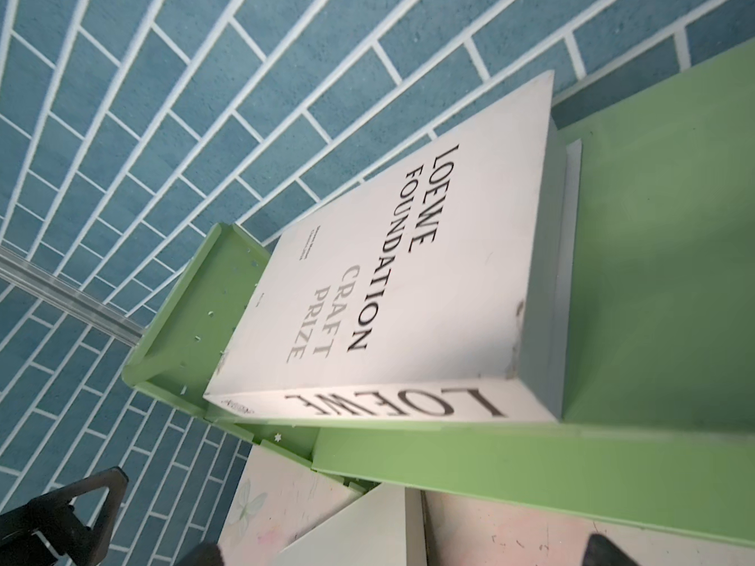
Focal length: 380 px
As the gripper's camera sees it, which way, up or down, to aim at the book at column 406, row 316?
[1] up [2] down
1

